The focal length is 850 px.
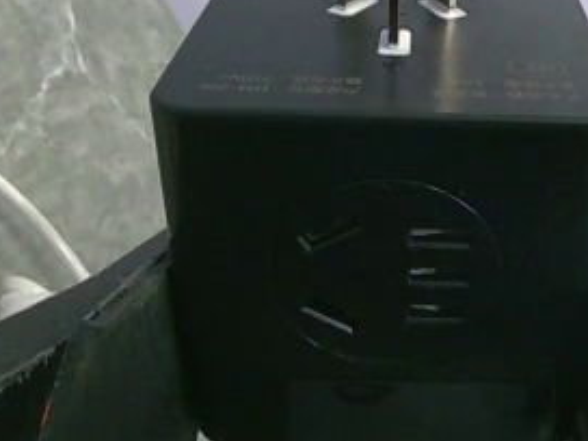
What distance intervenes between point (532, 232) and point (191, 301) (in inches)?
1.84

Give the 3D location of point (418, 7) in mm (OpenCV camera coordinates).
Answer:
(19, -32, 125)

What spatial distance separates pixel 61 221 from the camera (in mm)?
498

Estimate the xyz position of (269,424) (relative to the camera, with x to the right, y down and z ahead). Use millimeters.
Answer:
(-3, 30, 129)

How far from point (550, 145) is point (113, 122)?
519mm

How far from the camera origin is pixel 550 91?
102mm

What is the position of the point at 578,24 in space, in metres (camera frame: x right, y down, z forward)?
(0.041, -0.029, 0.118)

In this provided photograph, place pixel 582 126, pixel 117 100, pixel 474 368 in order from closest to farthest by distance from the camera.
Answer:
1. pixel 582 126
2. pixel 474 368
3. pixel 117 100

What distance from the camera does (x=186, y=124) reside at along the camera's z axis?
0.104 metres

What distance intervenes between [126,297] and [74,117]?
18.47 inches

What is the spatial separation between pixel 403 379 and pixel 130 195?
462 mm

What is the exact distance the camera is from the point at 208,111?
10.3 cm

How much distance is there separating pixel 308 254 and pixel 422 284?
0.015 meters

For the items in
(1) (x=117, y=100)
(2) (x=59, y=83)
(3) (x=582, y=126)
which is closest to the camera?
(3) (x=582, y=126)

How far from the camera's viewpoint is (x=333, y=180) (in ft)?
0.344

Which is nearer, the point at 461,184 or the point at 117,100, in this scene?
the point at 461,184

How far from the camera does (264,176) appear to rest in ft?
0.348

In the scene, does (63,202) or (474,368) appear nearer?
(474,368)

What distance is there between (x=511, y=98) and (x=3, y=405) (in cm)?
6.3

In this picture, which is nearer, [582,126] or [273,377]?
[582,126]

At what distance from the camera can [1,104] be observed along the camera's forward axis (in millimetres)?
505

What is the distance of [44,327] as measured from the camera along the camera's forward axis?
10.0cm

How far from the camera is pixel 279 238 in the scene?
0.111 m
